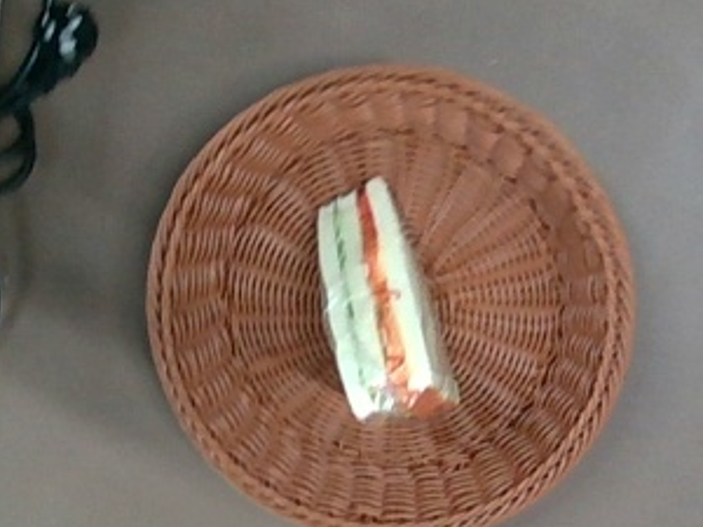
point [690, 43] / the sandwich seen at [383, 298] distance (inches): 9.7
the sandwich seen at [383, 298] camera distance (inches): 20.0
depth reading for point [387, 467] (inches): 23.4
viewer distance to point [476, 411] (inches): 23.2
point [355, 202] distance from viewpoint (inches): 22.1
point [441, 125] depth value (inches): 21.7
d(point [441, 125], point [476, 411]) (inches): 7.3
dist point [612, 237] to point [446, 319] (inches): 4.6
